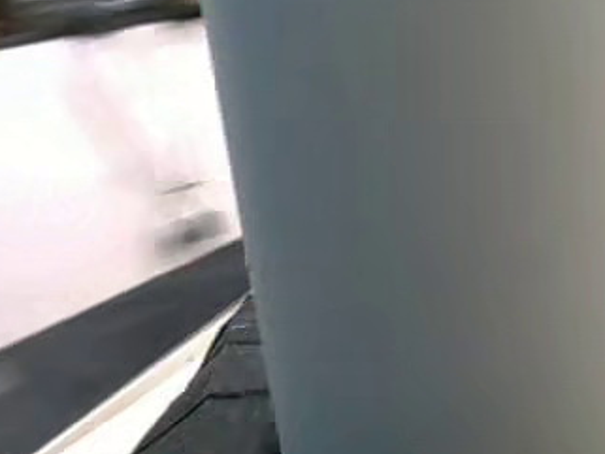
If I'm looking through this camera, how far away is the leg located at (453,191)? Measure in cm. Return JSON. Answer: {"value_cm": 5.4}
What distance is the point at (389,296) from the camera at? Measure in cm. Return JSON. Answer: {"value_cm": 5.5}
What distance separates the point at (468,304) from the camera? Measure in cm. Return JSON. Answer: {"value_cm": 5.4}
If you stretched a string from the leg located at (453,191) straight to the point at (372,64), how long would it be? Measure in cm. Return JSON. Answer: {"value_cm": 1.1}
From where this photo was taken, how far away is the point at (458,334)? Measure in cm. Return JSON. Answer: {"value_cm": 5.4}
